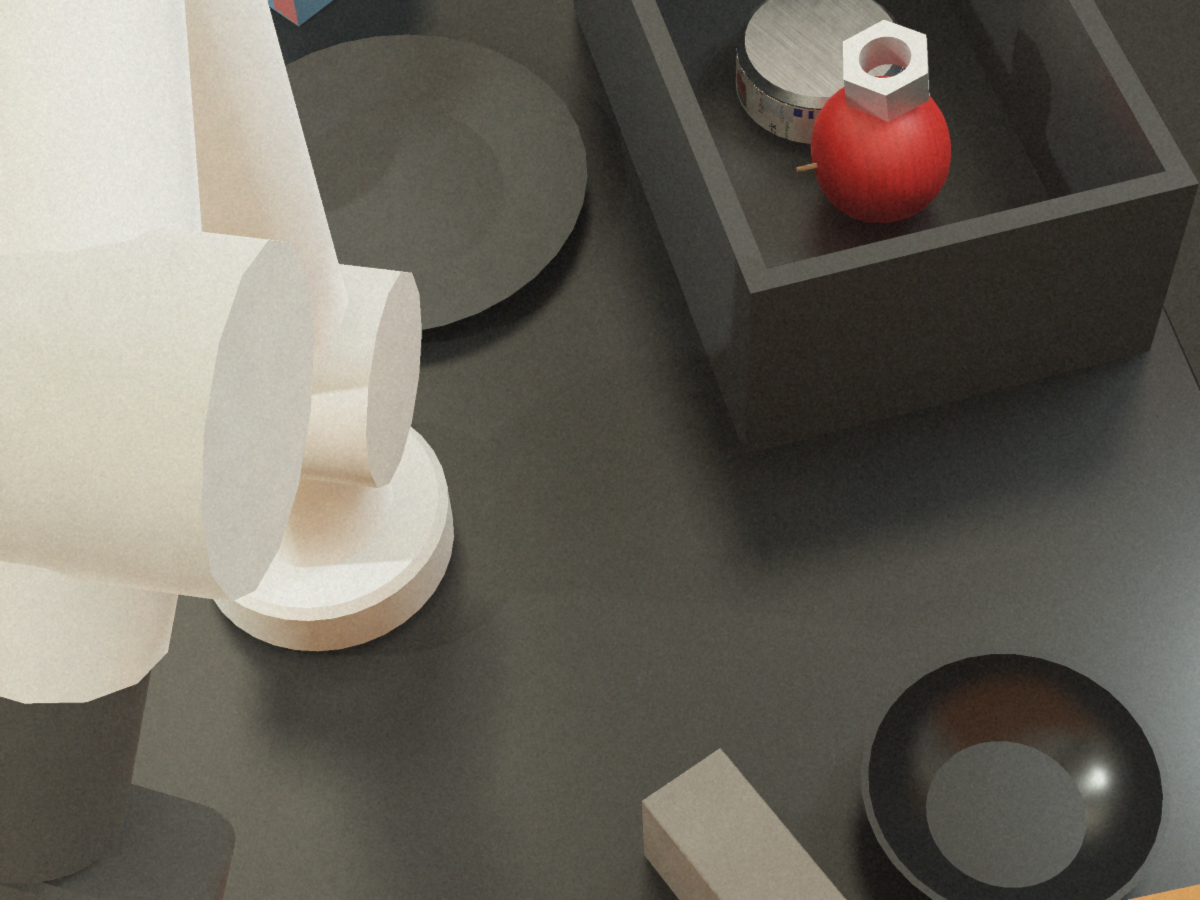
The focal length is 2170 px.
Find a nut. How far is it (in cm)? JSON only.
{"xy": [889, 90], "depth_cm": 99.7}
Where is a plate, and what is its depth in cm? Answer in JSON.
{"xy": [440, 165], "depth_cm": 110.0}
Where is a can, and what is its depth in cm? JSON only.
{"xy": [799, 60], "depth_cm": 108.5}
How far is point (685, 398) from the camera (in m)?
1.019
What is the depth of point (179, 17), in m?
0.530
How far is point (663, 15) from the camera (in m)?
1.154
